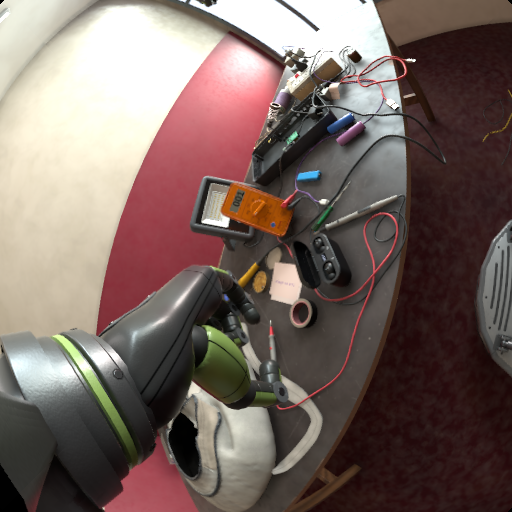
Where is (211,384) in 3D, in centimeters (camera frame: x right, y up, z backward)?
(-2.1, -6.1, -8.9)

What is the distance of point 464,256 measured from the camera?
615mm

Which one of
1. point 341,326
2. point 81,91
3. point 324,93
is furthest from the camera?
point 81,91

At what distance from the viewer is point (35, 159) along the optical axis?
76.1cm

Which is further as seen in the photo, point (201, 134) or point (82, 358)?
point (201, 134)

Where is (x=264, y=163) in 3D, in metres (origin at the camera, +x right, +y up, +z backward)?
(0.025, 0.277, -0.609)

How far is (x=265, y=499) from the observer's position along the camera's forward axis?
0.24 meters

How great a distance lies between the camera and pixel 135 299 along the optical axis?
1236 millimetres

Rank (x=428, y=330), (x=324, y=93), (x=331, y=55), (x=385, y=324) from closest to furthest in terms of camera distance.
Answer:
(x=385, y=324), (x=324, y=93), (x=331, y=55), (x=428, y=330)

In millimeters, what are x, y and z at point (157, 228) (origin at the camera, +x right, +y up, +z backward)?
(-634, 177, -1288)

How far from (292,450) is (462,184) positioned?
1195 mm

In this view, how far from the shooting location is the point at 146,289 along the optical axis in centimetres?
127.5

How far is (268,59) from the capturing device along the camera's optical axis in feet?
5.26

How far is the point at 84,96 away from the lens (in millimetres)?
861

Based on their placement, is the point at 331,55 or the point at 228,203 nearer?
the point at 228,203

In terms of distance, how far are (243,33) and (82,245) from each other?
7.745 ft

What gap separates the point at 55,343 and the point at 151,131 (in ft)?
5.19

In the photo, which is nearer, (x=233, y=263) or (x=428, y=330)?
(x=233, y=263)

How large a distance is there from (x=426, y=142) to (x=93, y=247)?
205.7 centimetres

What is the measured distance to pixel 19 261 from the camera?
0.77m

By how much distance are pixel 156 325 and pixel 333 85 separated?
23.41 inches

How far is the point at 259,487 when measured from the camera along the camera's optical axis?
0.23 m

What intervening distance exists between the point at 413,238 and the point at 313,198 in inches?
31.03
